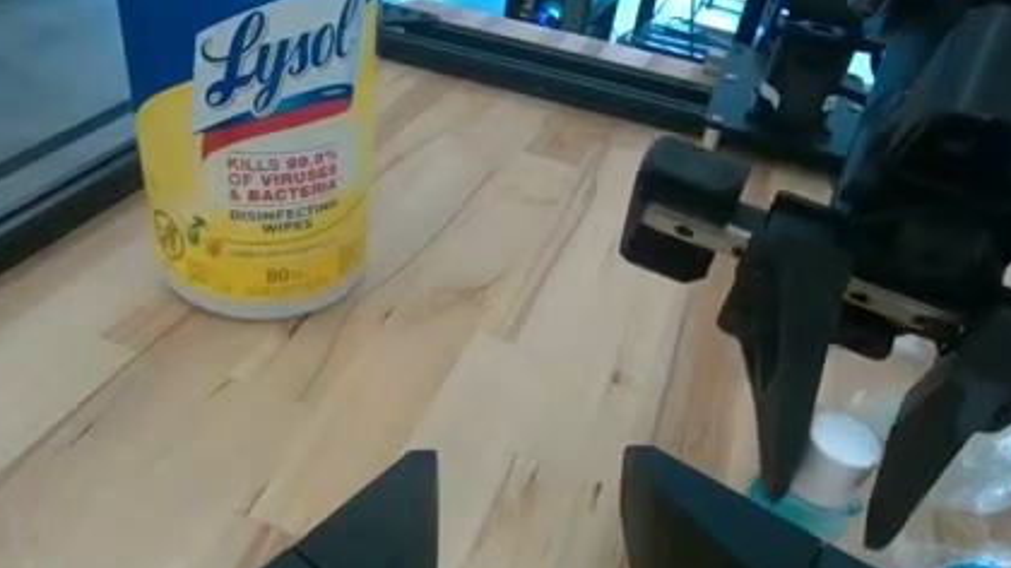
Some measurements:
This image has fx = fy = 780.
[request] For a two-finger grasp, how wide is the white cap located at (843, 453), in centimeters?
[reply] 1.8 cm
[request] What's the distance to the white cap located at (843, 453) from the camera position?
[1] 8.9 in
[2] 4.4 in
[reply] 1
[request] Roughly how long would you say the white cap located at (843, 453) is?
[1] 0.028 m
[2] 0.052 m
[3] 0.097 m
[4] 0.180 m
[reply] 1
